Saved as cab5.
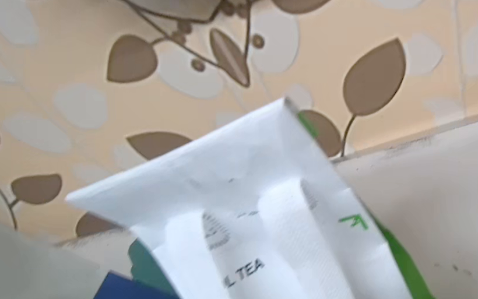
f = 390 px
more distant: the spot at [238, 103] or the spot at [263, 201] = the spot at [238, 103]
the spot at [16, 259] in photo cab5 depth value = 29.4 centimetres
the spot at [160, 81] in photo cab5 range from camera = 61.2 centimetres
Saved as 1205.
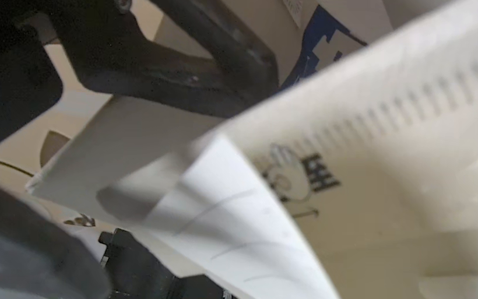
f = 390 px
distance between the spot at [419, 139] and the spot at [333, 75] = 1.4 centimetres
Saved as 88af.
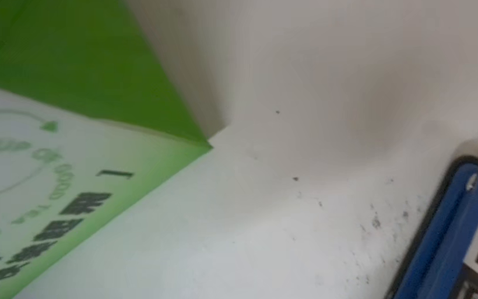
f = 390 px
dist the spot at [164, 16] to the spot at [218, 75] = 3.3 centimetres
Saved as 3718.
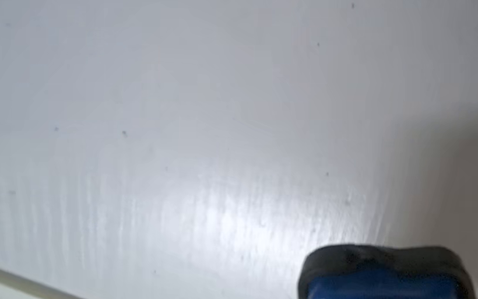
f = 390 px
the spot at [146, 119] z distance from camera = 15.1 centimetres
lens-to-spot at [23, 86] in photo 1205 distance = 15.9 centimetres
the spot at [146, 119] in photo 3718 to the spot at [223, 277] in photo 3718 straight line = 5.7 centimetres
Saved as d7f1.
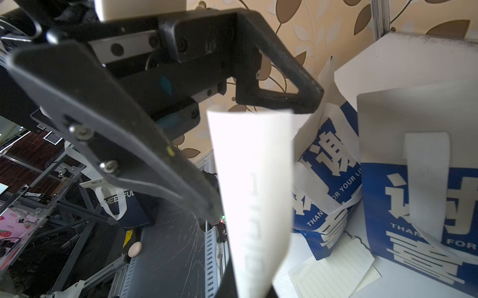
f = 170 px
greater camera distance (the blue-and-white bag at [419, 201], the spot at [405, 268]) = the spot at [405, 268]
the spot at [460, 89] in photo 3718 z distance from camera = 10.8 centimetres
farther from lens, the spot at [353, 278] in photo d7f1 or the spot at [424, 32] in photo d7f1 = the spot at [424, 32] in photo d7f1
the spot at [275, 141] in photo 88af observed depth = 18.0 centimetres
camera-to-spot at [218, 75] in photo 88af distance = 19.1 centimetres
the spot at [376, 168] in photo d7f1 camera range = 18.6 centimetres
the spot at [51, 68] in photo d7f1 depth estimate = 6.3 centimetres
